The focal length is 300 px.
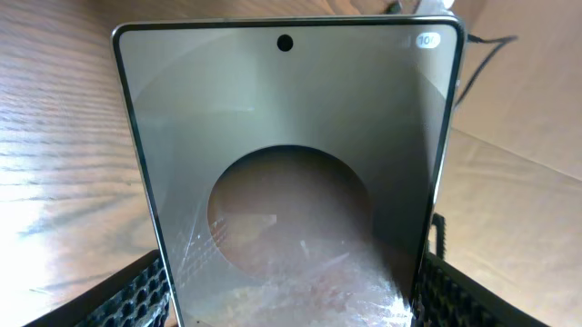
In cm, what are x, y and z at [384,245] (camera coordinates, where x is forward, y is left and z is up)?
(8.4, -2.6, -2.3)

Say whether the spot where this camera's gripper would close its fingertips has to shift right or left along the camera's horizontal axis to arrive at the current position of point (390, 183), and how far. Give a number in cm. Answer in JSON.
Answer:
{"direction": "right", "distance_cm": 2.6}

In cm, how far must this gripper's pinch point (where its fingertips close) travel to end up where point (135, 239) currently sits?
19.0

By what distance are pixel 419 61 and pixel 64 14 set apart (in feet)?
0.517

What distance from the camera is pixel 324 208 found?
0.264ft

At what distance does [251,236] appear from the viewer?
8.4 centimetres

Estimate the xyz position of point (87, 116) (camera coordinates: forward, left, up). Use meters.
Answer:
(0.164, 0.115, 0.026)

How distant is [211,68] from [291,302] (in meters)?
0.073

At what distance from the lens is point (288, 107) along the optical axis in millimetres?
69

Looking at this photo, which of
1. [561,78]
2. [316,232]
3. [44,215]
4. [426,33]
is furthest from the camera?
[561,78]

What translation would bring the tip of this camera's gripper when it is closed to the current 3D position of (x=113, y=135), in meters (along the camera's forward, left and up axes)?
(0.085, 0.110, 0.051)

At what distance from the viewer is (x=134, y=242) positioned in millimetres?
236

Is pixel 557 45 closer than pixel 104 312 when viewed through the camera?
No

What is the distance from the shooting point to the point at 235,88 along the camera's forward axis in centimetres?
6.7

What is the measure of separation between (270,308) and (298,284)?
0.044 ft

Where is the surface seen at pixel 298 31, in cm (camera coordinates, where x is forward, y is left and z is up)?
(6.2, -0.1, 2.8)

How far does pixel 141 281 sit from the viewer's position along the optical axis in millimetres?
80

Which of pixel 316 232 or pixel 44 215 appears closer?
pixel 316 232

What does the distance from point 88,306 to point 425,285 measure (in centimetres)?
8.8

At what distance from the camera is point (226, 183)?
0.253 ft

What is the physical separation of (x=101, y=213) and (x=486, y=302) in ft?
0.724

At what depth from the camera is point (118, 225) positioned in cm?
21.7

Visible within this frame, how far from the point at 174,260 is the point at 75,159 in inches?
5.02

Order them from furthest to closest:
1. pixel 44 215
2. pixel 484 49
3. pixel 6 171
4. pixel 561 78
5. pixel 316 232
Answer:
pixel 484 49, pixel 561 78, pixel 44 215, pixel 6 171, pixel 316 232

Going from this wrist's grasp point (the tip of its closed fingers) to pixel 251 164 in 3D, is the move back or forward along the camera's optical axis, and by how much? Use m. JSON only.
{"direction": "back", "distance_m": 0.020}

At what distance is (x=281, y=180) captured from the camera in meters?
0.077
